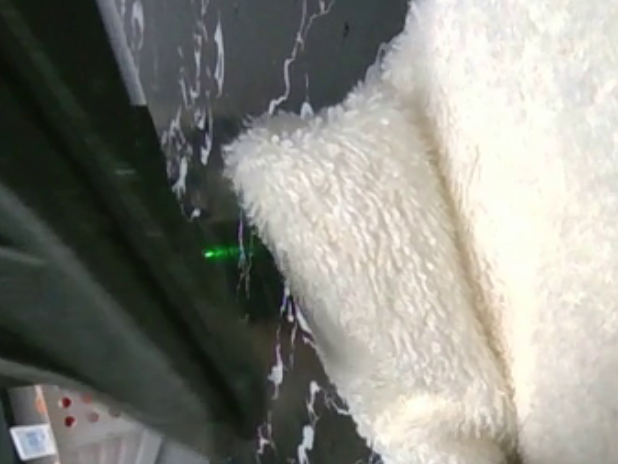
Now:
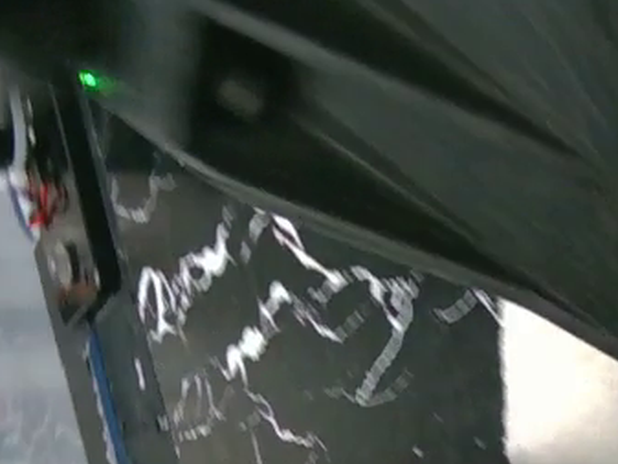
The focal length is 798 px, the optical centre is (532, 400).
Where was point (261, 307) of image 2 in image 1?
[307, 403]
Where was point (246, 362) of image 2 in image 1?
[309, 457]
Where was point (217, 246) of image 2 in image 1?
[277, 361]
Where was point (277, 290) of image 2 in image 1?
[312, 385]
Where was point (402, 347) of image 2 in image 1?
hidden
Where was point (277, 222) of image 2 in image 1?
[303, 328]
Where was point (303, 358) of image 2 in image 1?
[335, 439]
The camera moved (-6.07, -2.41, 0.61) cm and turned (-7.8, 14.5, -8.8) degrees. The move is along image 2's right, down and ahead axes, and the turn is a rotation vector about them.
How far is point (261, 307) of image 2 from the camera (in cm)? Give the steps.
In image 1: (307, 403)
Lens distortion: small
Without the rotation = (307, 403) rotated by (7.8, -14.5, 8.8) degrees = (74, 232)
Shift in x = 74 - 261 = -187 px
Pixels from centre = 74 - 532 = -458 px
Depth = (focal length × move right - pixels from centre × move ahead) / shift = (798 × (-6.07) - (-458) × 0.61) / (-187) = (-4843.86 - (-279.38)) / (-187) = -4564.48 / (-187) = 24.4 cm
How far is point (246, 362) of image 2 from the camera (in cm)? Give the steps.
In image 1: (309, 457)
Lens distortion: small
Without the rotation = (309, 457) rotated by (7.8, -14.5, 8.8) degrees = (70, 293)
Shift in x = 70 - 246 = -176 px
Pixels from centre = 70 - 532 = -462 px
Depth = (focal length × move right - pixels from centre × move ahead) / shift = (798 × (-6.07) - (-462) × 0.61) / (-176) = (-4843.86 - (-281.82)) / (-176) = -4562.04 / (-176) = 25.9 cm
